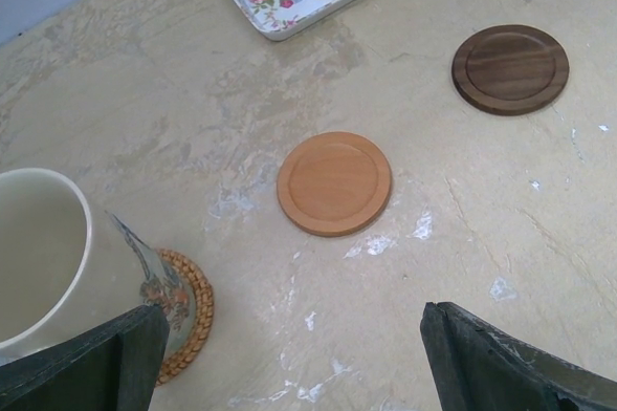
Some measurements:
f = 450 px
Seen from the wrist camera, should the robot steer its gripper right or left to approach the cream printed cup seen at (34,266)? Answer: Left.
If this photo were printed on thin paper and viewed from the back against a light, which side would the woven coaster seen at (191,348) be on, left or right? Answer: Right.
